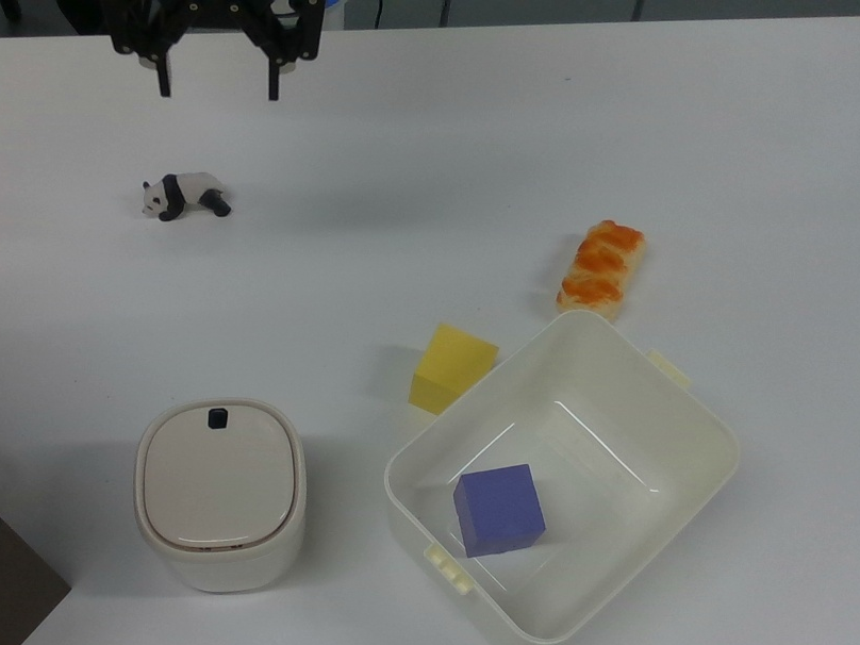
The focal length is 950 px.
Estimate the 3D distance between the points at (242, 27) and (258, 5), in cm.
1.8
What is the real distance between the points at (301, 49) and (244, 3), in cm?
5.4
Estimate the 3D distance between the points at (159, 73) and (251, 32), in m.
0.081
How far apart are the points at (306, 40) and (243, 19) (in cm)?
4.8
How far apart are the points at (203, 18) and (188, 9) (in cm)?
2.0
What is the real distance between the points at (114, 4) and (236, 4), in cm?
7.8
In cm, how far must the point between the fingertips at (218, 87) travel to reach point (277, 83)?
4.5
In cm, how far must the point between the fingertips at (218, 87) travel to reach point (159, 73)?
4.8
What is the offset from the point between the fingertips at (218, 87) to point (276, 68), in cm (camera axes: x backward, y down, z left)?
2.5, -0.6, -4.4
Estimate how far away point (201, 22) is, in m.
0.619
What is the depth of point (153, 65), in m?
0.659
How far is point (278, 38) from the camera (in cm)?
65.2
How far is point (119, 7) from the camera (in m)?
0.604
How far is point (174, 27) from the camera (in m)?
0.614
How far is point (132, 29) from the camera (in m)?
0.638
